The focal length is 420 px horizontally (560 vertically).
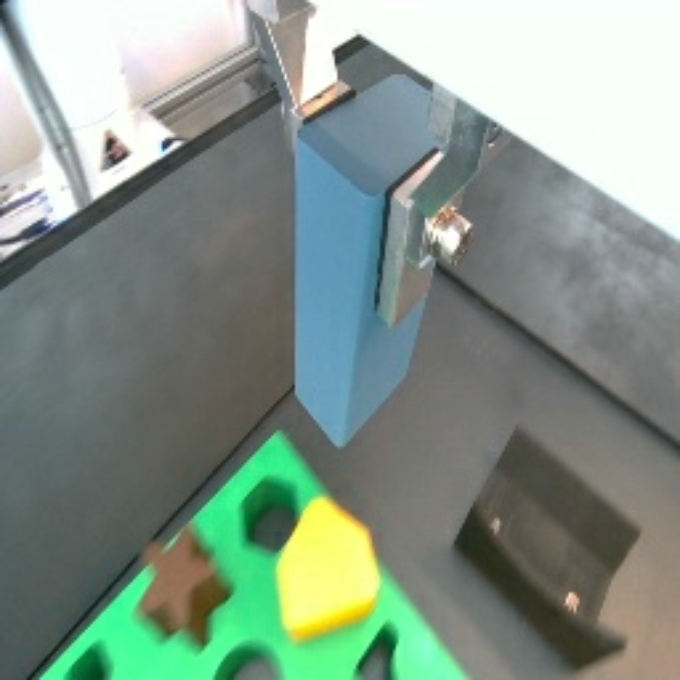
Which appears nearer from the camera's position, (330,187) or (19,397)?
(330,187)

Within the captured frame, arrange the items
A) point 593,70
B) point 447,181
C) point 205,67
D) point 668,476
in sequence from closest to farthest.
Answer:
1. point 593,70
2. point 447,181
3. point 668,476
4. point 205,67

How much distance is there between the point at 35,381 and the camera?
0.340m

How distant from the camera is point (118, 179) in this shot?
51.3 cm

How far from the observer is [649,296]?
0.447 meters

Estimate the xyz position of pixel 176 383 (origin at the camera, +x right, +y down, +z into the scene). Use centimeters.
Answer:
(-15.1, 3.0, 40.3)

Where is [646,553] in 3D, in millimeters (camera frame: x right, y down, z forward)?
(296, 149, 387)

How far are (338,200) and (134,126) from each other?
510mm

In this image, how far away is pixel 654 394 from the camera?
0.441 m

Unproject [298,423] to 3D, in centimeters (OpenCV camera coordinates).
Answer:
(-3.6, 6.6, 45.6)

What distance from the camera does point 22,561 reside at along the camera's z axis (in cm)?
33.7

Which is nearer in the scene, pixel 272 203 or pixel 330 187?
pixel 330 187

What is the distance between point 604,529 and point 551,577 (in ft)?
0.194

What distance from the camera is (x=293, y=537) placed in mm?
297

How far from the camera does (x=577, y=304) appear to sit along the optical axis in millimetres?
478

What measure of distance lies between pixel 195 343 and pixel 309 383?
0.259 metres

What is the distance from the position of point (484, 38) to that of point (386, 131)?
6.2cm

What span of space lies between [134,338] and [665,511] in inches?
20.75

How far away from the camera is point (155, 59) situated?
872 mm

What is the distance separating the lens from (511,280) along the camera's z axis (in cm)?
51.3

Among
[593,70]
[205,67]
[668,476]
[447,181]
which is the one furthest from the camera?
[205,67]

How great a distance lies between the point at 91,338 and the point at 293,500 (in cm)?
21.0

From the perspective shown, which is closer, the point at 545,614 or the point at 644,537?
the point at 545,614
